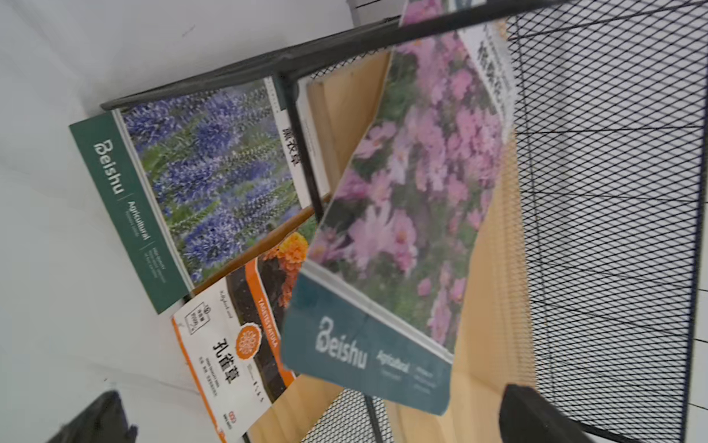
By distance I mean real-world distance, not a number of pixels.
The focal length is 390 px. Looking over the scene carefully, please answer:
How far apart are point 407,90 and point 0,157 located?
7.79 inches

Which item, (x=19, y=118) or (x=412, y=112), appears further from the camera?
(x=19, y=118)

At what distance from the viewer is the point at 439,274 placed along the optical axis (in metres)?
0.164

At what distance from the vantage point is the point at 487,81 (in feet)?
0.619

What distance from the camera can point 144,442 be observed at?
0.828 feet

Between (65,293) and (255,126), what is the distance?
0.527 ft

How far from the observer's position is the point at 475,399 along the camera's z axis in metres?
0.224

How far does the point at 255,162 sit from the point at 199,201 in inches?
2.10

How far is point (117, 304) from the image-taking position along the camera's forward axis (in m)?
0.225

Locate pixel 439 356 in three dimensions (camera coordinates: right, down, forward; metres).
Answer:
(0.034, 0.051, 0.172)

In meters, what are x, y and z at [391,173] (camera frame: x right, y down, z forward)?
(0.012, -0.016, 0.131)

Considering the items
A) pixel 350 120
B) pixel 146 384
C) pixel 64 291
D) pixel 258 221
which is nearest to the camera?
pixel 350 120

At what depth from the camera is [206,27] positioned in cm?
24.9

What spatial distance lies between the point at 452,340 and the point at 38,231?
0.214m

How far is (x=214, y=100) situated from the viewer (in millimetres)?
255

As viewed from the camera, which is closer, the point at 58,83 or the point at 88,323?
the point at 58,83

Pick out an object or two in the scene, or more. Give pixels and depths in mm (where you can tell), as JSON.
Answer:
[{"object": "lavender seed bag", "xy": [208, 179], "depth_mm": 259}, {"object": "shelf", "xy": [613, 196]}, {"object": "pink-flower seed bag", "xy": [411, 209], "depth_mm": 143}, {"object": "marigold seed bag", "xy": [242, 346], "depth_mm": 294}]

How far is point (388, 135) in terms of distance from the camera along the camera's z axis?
0.420 ft
